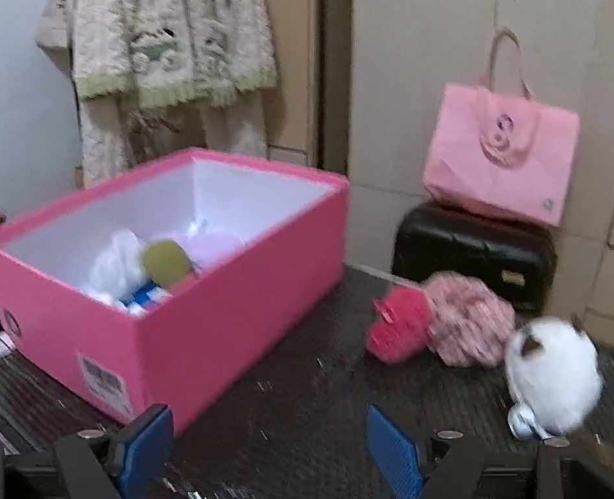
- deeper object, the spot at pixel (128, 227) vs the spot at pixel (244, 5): the spot at pixel (244, 5)
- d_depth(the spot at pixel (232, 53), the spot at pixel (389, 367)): 0.831m
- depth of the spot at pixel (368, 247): 1.344m
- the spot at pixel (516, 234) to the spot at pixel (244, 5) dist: 0.884m
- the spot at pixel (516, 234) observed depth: 0.977m
